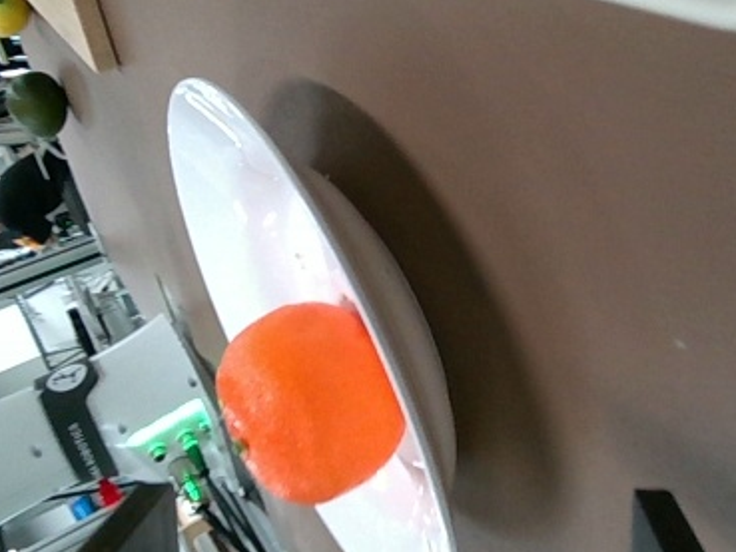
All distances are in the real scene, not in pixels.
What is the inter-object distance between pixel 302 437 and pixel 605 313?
13.2 cm

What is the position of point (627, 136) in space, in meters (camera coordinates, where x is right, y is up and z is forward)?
(0.048, 0.026, 0.137)

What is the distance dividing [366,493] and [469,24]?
0.223 metres

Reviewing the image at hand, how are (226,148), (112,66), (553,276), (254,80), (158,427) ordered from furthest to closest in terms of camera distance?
(158,427) → (112,66) → (254,80) → (226,148) → (553,276)

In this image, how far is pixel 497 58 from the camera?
163 millimetres

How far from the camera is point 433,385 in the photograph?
227 mm

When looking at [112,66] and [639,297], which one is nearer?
[639,297]

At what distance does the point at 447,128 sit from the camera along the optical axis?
194 mm

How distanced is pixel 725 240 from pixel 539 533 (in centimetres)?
14.7

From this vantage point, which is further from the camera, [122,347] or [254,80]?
[122,347]

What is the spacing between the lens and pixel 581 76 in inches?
5.56

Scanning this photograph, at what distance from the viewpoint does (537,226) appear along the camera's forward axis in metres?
0.175

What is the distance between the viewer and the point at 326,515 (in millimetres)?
371

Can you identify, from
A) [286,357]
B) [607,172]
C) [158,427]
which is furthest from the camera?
[158,427]

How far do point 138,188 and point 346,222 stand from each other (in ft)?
1.789

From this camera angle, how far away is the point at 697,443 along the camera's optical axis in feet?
0.508

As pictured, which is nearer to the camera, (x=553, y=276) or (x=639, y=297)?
(x=639, y=297)

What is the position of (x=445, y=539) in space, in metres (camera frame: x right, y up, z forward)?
(0.022, -0.073, 0.217)

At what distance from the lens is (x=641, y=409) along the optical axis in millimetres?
168

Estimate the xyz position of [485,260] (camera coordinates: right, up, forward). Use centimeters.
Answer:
(3.1, 0.4, 20.3)

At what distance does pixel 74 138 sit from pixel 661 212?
42.23 inches

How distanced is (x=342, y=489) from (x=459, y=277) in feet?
0.326

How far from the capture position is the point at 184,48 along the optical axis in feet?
1.301
